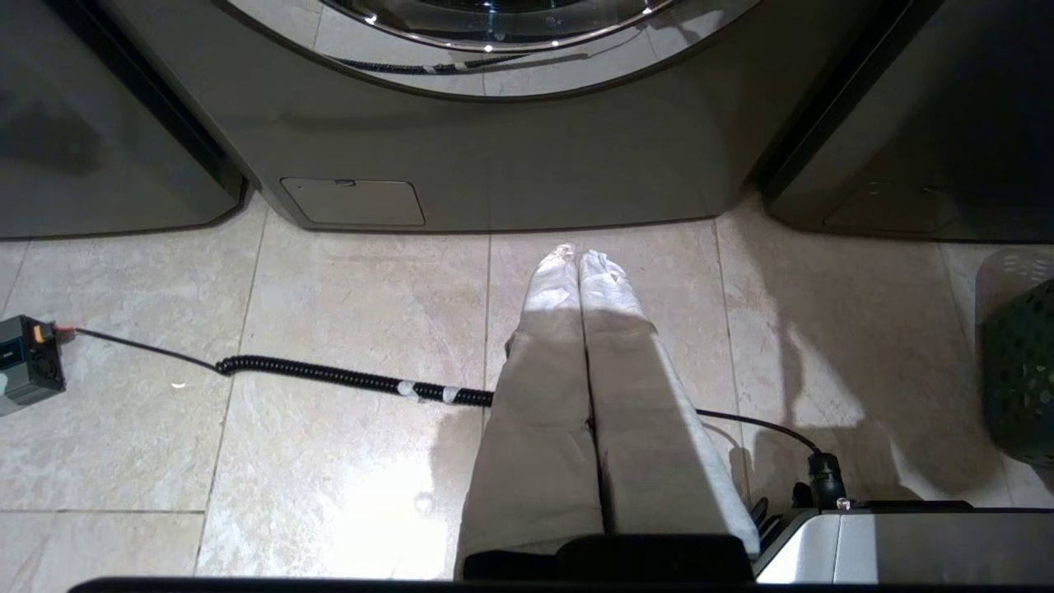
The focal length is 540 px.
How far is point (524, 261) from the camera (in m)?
0.772
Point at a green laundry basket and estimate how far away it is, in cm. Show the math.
Location: (1019, 326)
Opposite edges: (1017, 297), (1017, 459)
Span in pixels = 459 - 297 = 162 px
Real span: about 19.9 cm
Depth = focal length * real span / span in pixels = 540 * 19.9 / 162 = 66.3 cm
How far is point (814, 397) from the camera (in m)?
0.701
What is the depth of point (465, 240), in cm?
77.8
